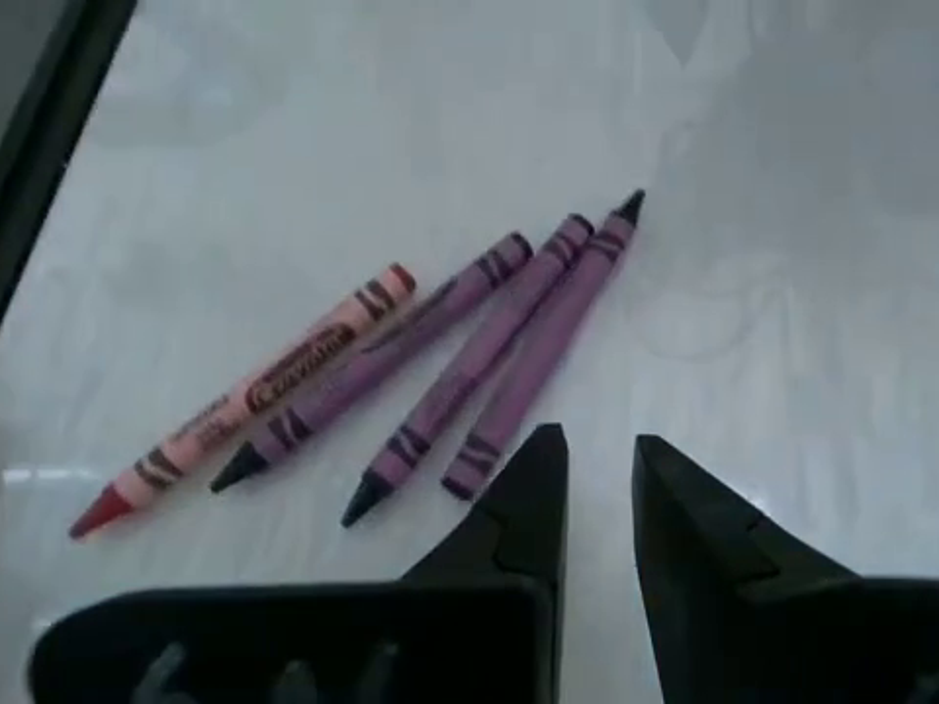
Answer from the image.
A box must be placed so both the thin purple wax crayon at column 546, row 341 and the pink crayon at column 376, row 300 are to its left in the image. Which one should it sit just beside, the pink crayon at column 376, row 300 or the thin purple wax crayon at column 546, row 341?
the thin purple wax crayon
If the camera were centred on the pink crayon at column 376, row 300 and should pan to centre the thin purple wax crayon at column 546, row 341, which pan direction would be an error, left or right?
left
